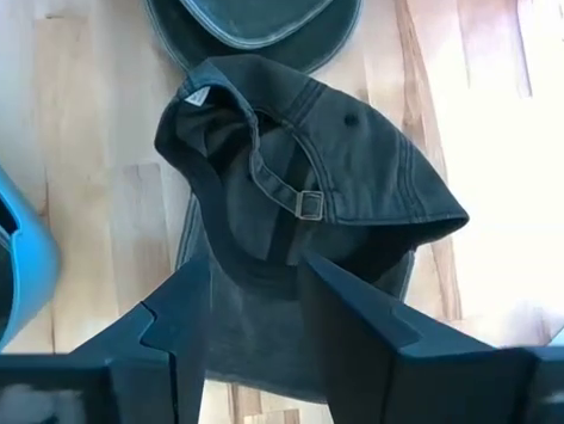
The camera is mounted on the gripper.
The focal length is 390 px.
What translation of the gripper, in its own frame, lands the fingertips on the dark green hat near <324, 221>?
6.5 cm to the right, 5.8 cm down, 18.3 cm forward
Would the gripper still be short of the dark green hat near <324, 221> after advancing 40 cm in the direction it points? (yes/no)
No
